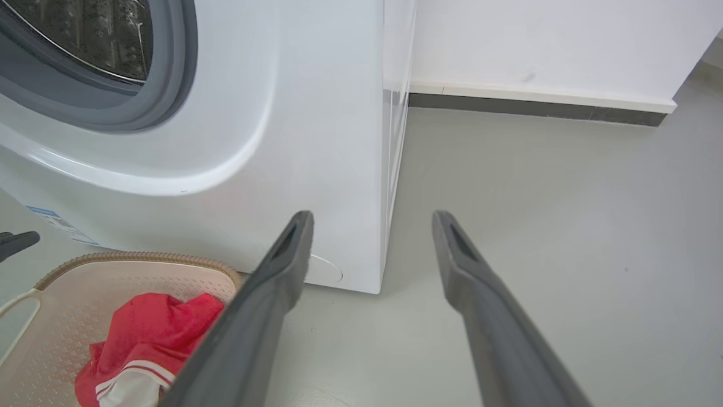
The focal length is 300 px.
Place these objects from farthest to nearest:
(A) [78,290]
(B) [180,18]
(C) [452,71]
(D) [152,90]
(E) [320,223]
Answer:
(C) [452,71] → (A) [78,290] → (E) [320,223] → (D) [152,90] → (B) [180,18]

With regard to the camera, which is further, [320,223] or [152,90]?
[320,223]

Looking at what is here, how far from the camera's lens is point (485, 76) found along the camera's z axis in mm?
777

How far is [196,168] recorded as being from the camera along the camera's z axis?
0.348 meters

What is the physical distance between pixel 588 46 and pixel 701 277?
0.533m

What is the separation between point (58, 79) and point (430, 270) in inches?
23.18

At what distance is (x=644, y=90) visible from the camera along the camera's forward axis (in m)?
0.701

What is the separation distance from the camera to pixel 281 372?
451mm

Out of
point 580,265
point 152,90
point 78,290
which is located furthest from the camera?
point 580,265

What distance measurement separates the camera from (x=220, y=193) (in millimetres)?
344

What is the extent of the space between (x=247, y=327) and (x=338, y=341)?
45.2 centimetres

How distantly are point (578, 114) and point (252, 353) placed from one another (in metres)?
0.985

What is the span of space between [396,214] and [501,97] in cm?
46.0

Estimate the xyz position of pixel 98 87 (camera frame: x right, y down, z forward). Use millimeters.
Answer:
(-318, -140, 357)

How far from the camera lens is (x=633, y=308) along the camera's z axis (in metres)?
0.472

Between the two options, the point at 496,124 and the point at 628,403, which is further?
the point at 496,124

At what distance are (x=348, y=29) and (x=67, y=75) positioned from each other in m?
0.394

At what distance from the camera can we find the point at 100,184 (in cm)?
38.6

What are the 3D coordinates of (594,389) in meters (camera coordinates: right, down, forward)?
(0.332, 0.266, 0.404)

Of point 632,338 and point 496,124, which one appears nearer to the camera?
point 632,338

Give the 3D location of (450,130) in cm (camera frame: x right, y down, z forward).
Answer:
(24.2, -19.8, 80.9)

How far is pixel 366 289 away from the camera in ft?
1.596

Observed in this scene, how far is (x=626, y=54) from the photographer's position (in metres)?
0.653
